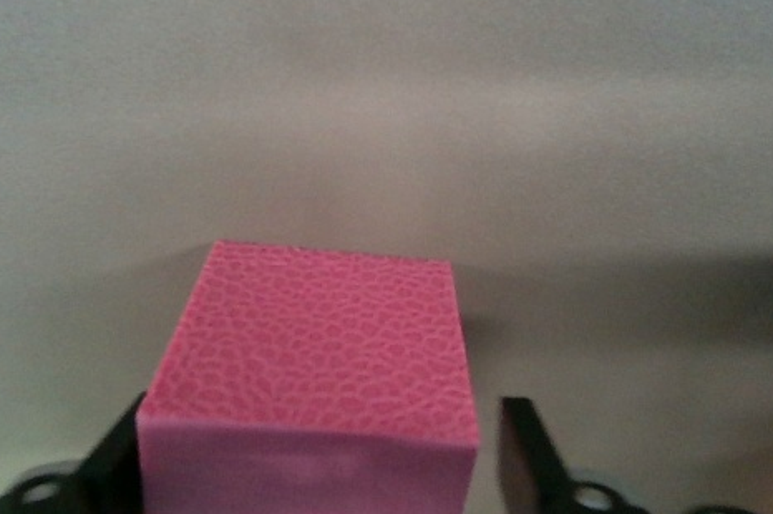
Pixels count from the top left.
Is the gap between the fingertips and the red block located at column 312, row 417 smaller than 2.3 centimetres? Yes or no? no
